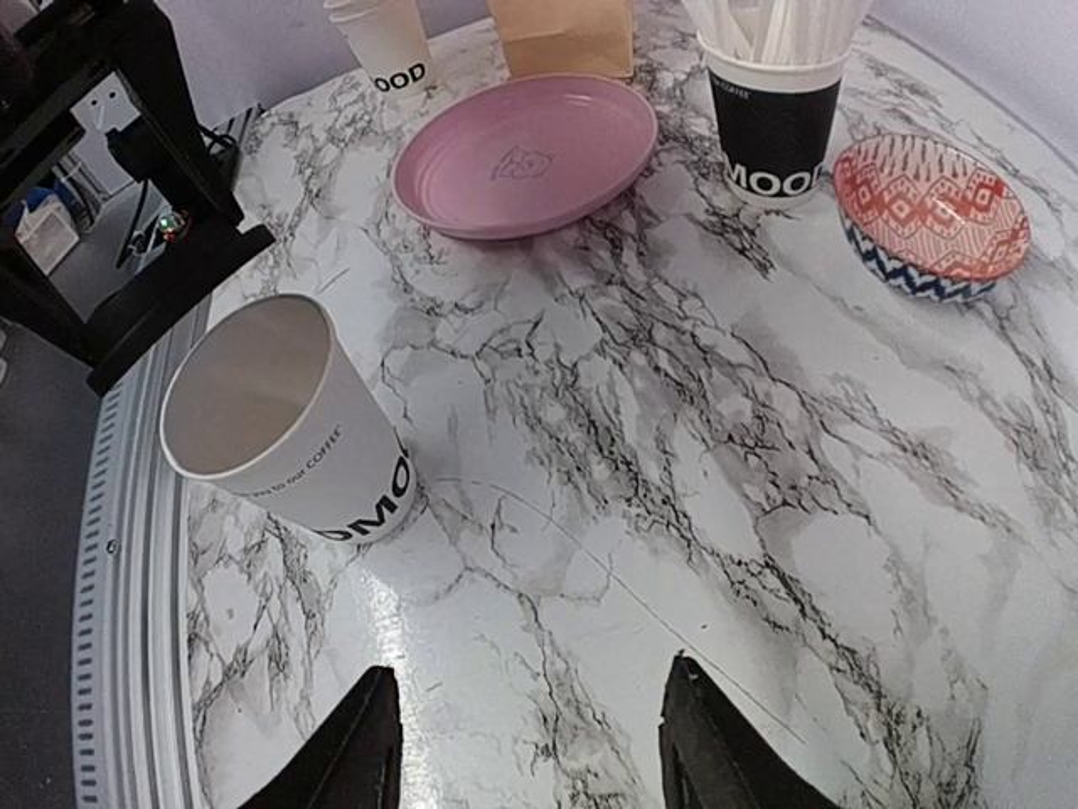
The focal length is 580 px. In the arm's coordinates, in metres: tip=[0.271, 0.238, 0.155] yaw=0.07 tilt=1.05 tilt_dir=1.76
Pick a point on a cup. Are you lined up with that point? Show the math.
Cup: at (272, 420)
Where the gripper would land if it went straight down: (608, 718)
Offset right in the picture ≈ -0.135 m
Offset up in the picture ≈ 0.122 m
Picture right, in the arm's axes = (cos(yaw), sin(yaw)) = (cos(0.07), sin(0.07)) = (0.998, 0.070)
Picture up, in the arm's axes = (-sin(yaw), cos(yaw)) = (-0.070, 0.998)
Move = offset right × picture right + offset up × picture up = -0.135 × (0.998, 0.070) + 0.122 × (-0.070, 0.998) = (-0.143, 0.112) m
Target = tip + move = (0.271, 0.238) + (-0.143, 0.112) = (0.128, 0.350) m
Length of the move = √((-0.143)² + 0.112²) = 0.182 m
Lined up (within 0.02 m)? 0.182 ≥ 0.02, so no
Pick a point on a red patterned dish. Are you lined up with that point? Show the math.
Red patterned dish: at (945, 223)
Where the gripper would land if it went straight down: (608, 718)
Offset right in the picture ≈ 0.236 m
Offset up in the picture ≈ 0.230 m
Picture right, in the arm's axes = (cos(yaw), sin(yaw)) = (cos(0.07), sin(0.07)) = (0.998, 0.070)
Picture up, in the arm's axes = (-sin(yaw), cos(yaw)) = (-0.070, 0.998)
Move = offset right × picture right + offset up × picture up = 0.236 × (0.998, 0.070) + 0.230 × (-0.070, 0.998) = (0.219, 0.246) m
Target = tip + move = (0.271, 0.238) + (0.219, 0.246) = (0.490, 0.484) m
Length of the move = √(0.219² + 0.246²) = 0.329 m
Lined up (within 0.02 m)? 0.329 ≥ 0.02, so no
